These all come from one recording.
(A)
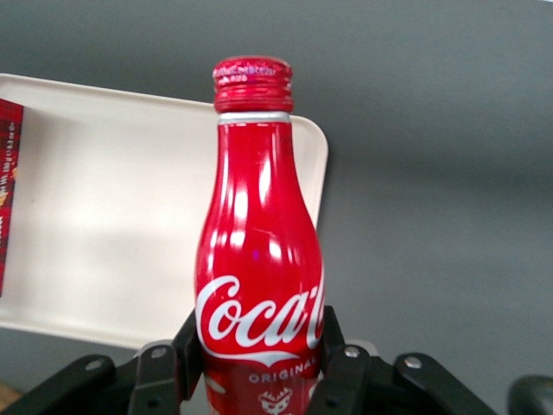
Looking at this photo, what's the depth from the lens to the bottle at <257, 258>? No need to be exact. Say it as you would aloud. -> Eleven centimetres
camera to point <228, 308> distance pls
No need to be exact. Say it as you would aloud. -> Eleven centimetres
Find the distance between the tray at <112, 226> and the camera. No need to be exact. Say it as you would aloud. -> Thirty-six centimetres
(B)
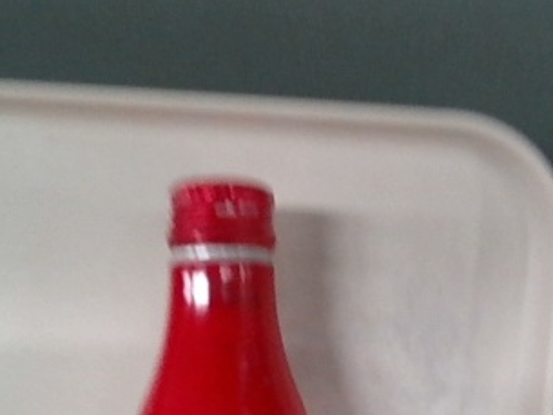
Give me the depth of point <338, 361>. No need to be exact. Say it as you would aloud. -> Twenty-one centimetres
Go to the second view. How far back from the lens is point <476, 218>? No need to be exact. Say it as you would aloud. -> Twenty-one centimetres
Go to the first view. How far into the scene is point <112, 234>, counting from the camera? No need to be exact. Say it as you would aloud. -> Thirty-six centimetres
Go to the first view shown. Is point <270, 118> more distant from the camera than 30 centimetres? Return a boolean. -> False
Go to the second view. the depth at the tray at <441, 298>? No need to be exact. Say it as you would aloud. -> Twenty-one centimetres
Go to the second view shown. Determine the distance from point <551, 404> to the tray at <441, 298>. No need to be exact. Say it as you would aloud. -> Four centimetres
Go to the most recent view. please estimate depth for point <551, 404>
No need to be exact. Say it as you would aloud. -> Nineteen centimetres
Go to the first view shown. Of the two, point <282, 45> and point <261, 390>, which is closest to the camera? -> Point <261, 390>
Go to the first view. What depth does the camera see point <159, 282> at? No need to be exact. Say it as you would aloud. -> Thirty-six centimetres
